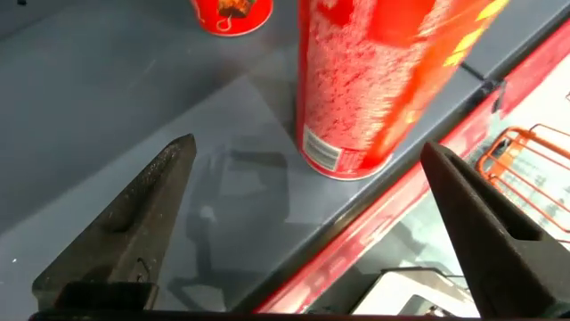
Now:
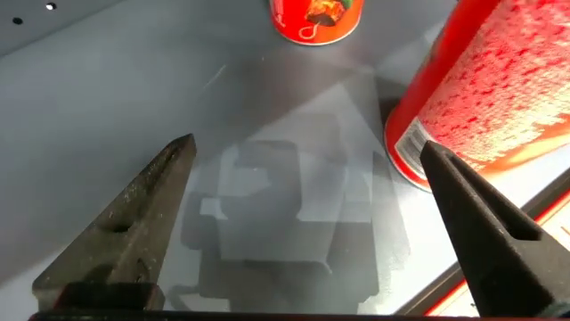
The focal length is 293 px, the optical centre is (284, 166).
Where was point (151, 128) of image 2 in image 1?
[91, 118]
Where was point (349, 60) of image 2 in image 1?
[263, 45]
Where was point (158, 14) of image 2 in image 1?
[93, 20]
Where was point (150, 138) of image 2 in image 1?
[90, 127]
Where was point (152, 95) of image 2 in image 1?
[91, 90]
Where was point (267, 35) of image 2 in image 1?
[191, 30]
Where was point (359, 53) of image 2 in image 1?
[271, 39]
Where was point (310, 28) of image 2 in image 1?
[224, 21]
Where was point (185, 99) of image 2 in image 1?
[120, 91]
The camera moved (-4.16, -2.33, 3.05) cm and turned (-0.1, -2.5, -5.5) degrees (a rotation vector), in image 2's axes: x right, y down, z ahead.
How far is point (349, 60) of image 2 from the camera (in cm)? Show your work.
In image 1: (263, 45)
Lens distortion: small
Without the rotation = (263, 45) rotated by (0.1, 2.5, 5.5) degrees = (287, 44)
Disparity in x = 287 - 349 = -62 px
Pixels from centre = 287 - 284 = 3 px
Depth = (focal length · move right - pixels from centre · move ahead) / disparity = (293 · (-4.16) - 3 · 3.05) / (-62) = (-1218.88 - 9.15) / (-62) = -1228.03 / (-62) = 19.8 cm
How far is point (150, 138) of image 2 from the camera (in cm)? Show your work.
In image 1: (90, 127)
Lens distortion: small
Without the rotation = (90, 127) rotated by (0.1, 2.5, 5.5) degrees = (112, 110)
Disparity in x = 112 - 150 = -38 px
Pixels from centre = 112 - 284 = -172 px
Depth = (focal length · move right - pixels from centre · move ahead) / disparity = (293 · (-4.16) - (-172) · 3.05) / (-38) = (-1218.88 - (-524.6)) / (-38) = -694.28 / (-38) = 18.3 cm
